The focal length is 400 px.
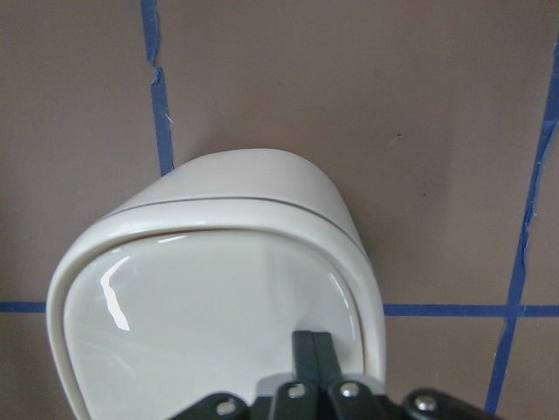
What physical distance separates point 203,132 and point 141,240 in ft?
0.446

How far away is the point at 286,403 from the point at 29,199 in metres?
0.255

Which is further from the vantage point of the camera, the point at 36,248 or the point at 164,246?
the point at 36,248

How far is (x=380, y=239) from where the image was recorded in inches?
11.00

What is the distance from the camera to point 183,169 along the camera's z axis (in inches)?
8.74

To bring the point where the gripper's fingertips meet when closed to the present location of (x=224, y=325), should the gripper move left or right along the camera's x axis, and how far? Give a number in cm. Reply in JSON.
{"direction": "left", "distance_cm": 3.2}

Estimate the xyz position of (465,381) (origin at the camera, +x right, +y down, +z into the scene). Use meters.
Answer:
(0.142, 0.137, 0.318)

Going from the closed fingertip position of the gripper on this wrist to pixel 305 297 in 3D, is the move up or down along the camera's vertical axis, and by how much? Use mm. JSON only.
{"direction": "up", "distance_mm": 28}

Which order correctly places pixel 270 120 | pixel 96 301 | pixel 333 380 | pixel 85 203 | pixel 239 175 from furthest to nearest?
pixel 85 203
pixel 270 120
pixel 239 175
pixel 96 301
pixel 333 380

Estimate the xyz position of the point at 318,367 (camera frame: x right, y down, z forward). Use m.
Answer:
(0.011, 0.051, 0.129)

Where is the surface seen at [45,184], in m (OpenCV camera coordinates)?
(-0.163, -0.016, 0.275)

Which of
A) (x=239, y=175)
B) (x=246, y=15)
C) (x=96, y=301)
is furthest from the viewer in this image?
(x=246, y=15)

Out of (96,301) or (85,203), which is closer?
(96,301)

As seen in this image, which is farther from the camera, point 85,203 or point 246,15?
point 85,203

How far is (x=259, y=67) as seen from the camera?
24.4 cm

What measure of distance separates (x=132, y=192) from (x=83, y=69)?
82 millimetres

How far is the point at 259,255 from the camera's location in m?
0.135

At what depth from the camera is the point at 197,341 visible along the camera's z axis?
0.149 m

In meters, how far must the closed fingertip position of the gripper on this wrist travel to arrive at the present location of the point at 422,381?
0.203

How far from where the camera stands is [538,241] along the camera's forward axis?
27.5 cm

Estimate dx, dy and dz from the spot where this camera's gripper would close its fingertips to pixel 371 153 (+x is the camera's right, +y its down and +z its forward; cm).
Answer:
(4.5, -9.4, 9.9)

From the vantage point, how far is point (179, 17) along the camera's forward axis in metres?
0.236

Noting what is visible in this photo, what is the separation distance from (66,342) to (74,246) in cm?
3.9

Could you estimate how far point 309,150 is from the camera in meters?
0.260

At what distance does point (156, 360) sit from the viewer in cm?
15.3

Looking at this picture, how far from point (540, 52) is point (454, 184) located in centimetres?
8.9

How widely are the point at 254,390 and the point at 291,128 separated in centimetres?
15.7
